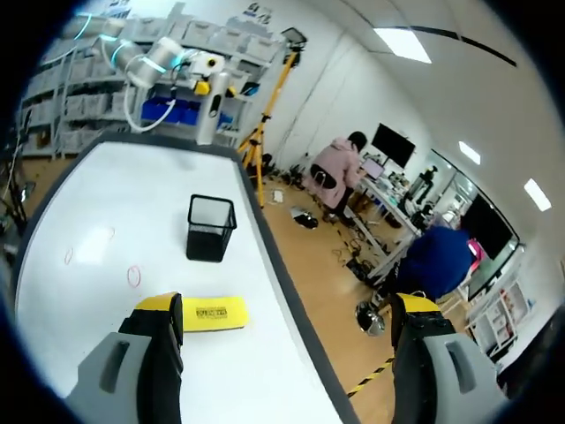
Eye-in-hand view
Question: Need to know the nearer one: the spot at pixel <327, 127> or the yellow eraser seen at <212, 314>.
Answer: yellow eraser seen at <212, 314>

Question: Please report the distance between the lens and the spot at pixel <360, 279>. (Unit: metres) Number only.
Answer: 1.75

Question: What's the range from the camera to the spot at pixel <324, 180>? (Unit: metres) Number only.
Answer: 1.70

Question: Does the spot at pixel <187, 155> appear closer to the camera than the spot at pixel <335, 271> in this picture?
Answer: Yes

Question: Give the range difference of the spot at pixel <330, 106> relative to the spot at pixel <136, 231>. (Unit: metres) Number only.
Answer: 2.21

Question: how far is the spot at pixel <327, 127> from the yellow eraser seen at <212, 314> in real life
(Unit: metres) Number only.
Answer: 3.05

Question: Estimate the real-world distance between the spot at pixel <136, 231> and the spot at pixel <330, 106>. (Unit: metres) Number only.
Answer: 2.98

